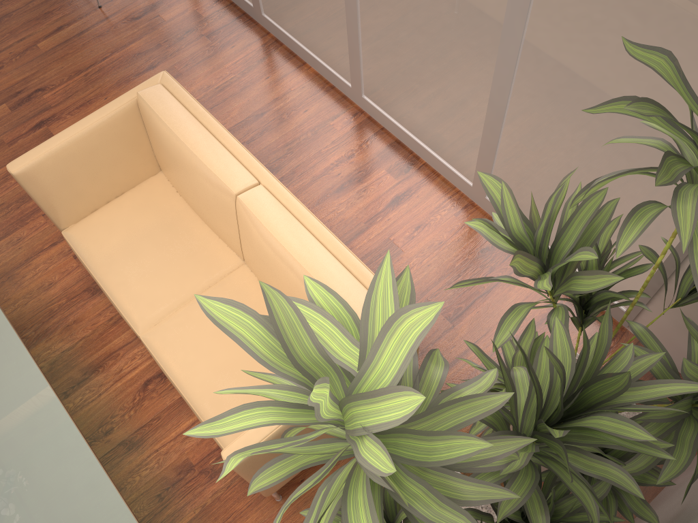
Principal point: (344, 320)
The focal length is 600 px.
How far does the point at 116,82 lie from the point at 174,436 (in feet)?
8.19

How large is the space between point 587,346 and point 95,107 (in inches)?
141

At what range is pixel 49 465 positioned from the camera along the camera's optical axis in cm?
231

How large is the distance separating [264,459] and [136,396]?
1145 millimetres

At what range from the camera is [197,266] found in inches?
111

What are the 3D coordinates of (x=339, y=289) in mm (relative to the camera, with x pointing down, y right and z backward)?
(-115, -18, -2243)

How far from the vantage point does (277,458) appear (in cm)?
132

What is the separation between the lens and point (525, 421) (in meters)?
1.73

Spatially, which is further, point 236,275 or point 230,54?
point 230,54

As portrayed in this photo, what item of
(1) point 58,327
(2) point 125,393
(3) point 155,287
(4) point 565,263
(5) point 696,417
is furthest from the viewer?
(1) point 58,327

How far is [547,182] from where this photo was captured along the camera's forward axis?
9.06 ft

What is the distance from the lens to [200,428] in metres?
1.06

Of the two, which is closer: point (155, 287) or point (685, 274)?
point (685, 274)

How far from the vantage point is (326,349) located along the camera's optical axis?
3.60 feet

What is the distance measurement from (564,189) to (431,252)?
167 centimetres

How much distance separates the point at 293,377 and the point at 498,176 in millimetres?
2330

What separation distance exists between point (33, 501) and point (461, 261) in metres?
2.26

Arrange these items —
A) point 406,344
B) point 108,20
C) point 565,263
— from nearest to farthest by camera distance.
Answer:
point 406,344 → point 565,263 → point 108,20

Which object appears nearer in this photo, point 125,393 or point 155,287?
point 155,287

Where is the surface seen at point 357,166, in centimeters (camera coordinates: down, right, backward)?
(-90, 8, -354)

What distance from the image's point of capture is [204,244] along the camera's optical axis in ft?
9.48

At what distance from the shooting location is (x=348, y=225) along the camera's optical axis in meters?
3.36

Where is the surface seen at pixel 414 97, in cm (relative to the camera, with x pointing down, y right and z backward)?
(-118, 37, -318)
